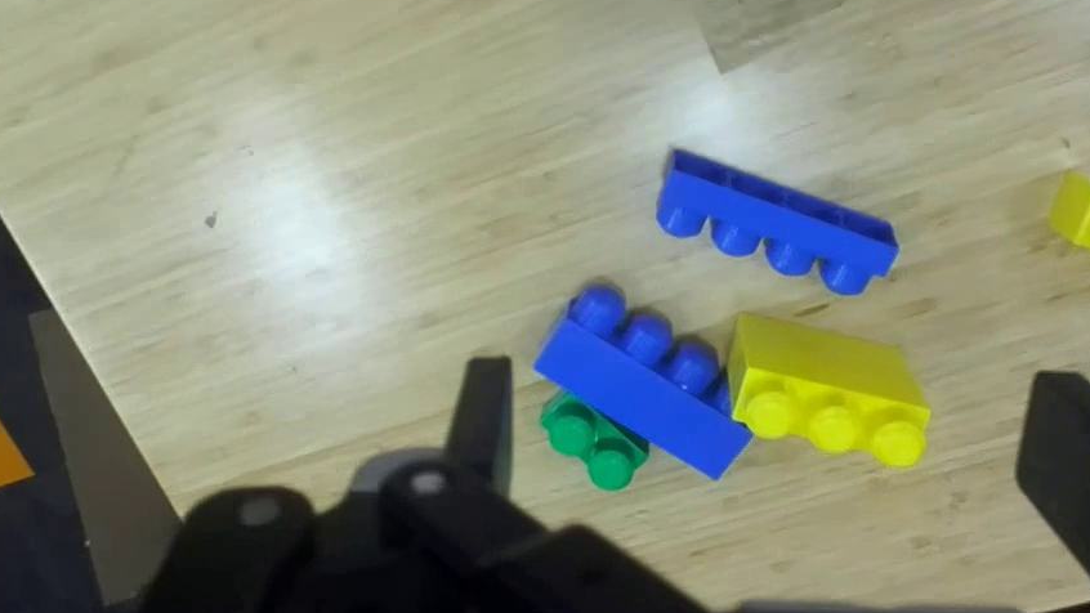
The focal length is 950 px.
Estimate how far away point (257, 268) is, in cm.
56.7
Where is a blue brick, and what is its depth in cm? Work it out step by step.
Pixel: (647, 377)
Endpoints: (558, 322), (750, 438)
Size in the image = √((750 - 558)² + (438 - 322)²) = 224 px
Actual size ≈ 12.9 cm
Depth = focal length · actual size / size in the image = 950 · 12.9 / 224 = 54.7 cm
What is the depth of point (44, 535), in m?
1.682
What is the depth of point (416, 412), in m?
0.588
